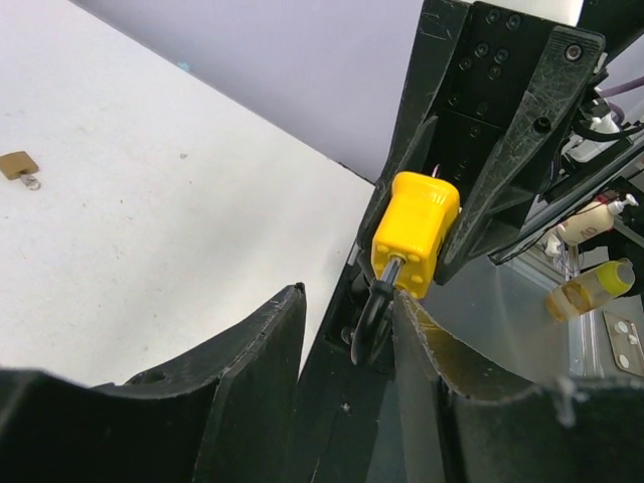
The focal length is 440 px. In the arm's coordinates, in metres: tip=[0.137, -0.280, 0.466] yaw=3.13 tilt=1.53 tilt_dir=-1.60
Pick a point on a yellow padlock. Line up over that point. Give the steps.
Yellow padlock: at (422, 211)
Where the gripper would land: (167, 477)
Gap right in the image ≈ 0.025 m
Gap up in the image ≈ 0.038 m
Image right, in the arm's axes = (cos(yaw), sin(yaw)) = (cos(3.13), sin(3.13)) = (-1.000, 0.012)
Image up, in the arm's axes = (-sin(yaw), cos(yaw)) = (-0.012, -1.000)
Move = gap right * image right + gap up * image up = 0.025 * (-1.000, 0.012) + 0.038 * (-0.012, -1.000) = (-0.025, -0.038) m
New position = tip + move = (0.137, -0.280) + (-0.025, -0.038) = (0.112, -0.318) m
Length of the move = sqrt((-0.025)^2 + (-0.038)^2) = 0.045 m
Already lined up (within 0.02 m)? 0.045 >= 0.02, so no
